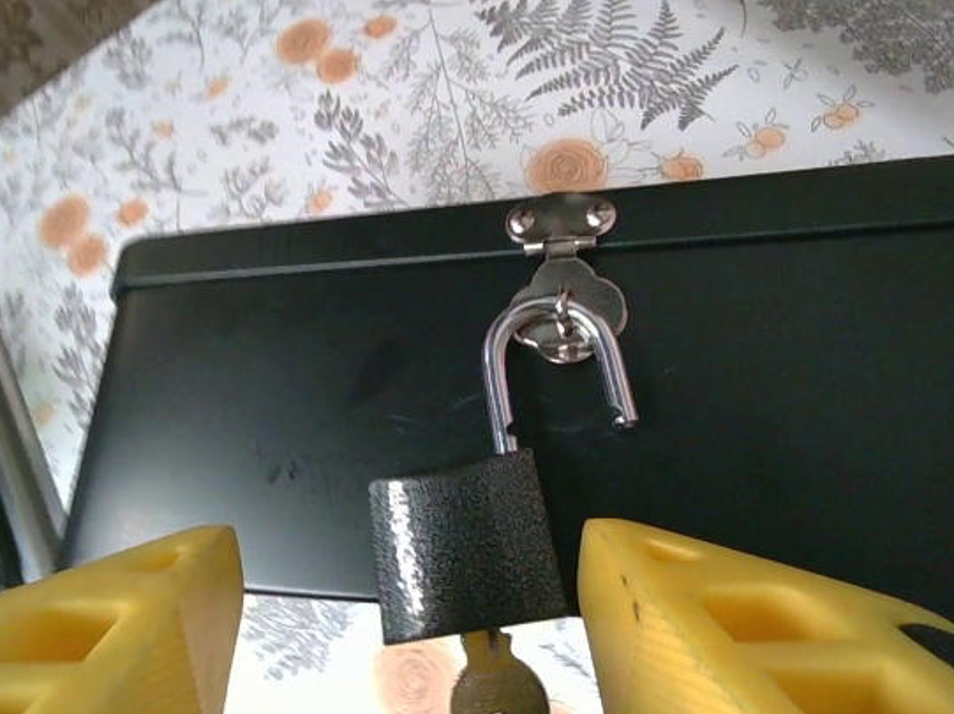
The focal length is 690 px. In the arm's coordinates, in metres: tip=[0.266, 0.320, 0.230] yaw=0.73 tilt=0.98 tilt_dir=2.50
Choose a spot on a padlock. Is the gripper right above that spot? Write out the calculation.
Padlock: pixel (464, 561)
Spot straight below the gripper: (447, 573)
Gap right in the image ≈ 0.003 m
Gap up in the image ≈ 0.002 m
Image right, in the arm's axes = (cos(yaw), sin(yaw)) = (cos(0.73), sin(0.73)) = (0.745, 0.667)
Image up, in the arm's axes = (-sin(yaw), cos(yaw)) = (-0.667, 0.745)
Move = gap right × image right + gap up × image up = 0.003 × (0.745, 0.667) + 0.002 × (-0.667, 0.745) = (0.001, 0.003) m
Goal = tip + move = (0.266, 0.320) + (0.001, 0.003) = (0.267, 0.323) m
Length of the move = √(0.001² + 0.003²) = 0.003 m
Lined up (within 0.02 m)? 0.003 < 0.02, so yes
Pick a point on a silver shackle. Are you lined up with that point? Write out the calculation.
Silver shackle: pixel (521, 314)
Spot straight below the gripper: (447, 573)
Gap right in the image ≈ 0.016 m
Gap up in the image ≈ 0.048 m
Image right, in the arm's axes = (cos(yaw), sin(yaw)) = (cos(0.73), sin(0.73)) = (0.745, 0.667)
Image up, in the arm's axes = (-sin(yaw), cos(yaw)) = (-0.667, 0.745)
Move = gap right × image right + gap up × image up = 0.016 × (0.745, 0.667) + 0.048 × (-0.667, 0.745) = (-0.020, 0.046) m
Goal = tip + move = (0.266, 0.320) + (-0.020, 0.046) = (0.246, 0.366) m
Length of the move = √((-0.020)² + 0.046²) = 0.050 m
Lined up (within 0.02 m)? 0.050 ≥ 0.02, so no
